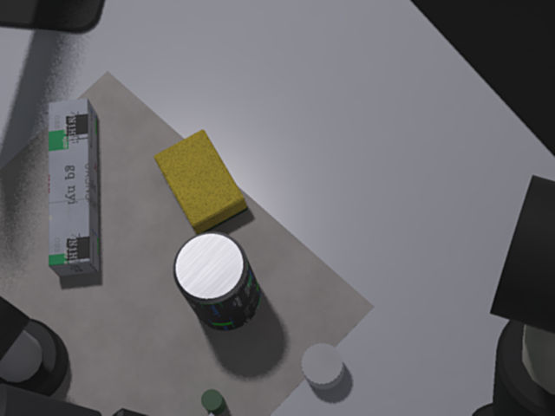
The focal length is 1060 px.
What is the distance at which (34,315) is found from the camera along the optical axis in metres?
1.16

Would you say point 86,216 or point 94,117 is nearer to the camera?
point 86,216

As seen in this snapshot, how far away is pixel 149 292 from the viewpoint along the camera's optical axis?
3.773 feet

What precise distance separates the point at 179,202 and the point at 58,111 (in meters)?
0.18

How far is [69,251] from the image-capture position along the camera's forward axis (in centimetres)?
113.7

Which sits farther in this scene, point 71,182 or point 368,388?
point 71,182

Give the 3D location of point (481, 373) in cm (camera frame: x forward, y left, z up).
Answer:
(107.9, -20.7, -16.8)

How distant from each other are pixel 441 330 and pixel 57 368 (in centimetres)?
39.8

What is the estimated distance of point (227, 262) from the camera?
1035 mm

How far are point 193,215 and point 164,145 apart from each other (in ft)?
0.38

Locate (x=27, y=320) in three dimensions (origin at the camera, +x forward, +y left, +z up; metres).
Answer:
(1.000, 0.235, -0.106)

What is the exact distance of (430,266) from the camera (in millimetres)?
1126

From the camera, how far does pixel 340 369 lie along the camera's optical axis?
3.503 feet

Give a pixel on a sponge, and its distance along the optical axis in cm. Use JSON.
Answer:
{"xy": [201, 182], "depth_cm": 115.3}

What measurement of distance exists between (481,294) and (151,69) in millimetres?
463

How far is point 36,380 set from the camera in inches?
42.98

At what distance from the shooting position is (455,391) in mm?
1075

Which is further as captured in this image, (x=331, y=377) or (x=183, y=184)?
(x=183, y=184)

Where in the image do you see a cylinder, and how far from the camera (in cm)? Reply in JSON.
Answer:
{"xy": [213, 401], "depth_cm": 107.1}
